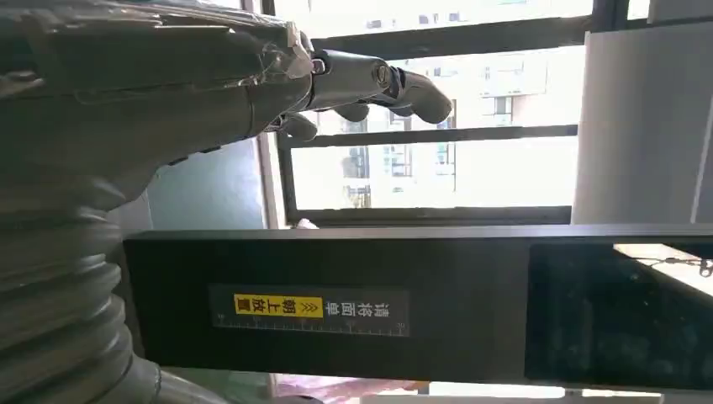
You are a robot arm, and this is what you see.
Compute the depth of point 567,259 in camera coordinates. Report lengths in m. 0.275 m.
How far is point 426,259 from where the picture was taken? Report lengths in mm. 298 mm.
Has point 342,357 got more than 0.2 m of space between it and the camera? Yes.
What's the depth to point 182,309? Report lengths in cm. 36.0 cm.
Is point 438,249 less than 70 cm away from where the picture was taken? Yes.
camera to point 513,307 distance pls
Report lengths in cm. 28.7 cm.
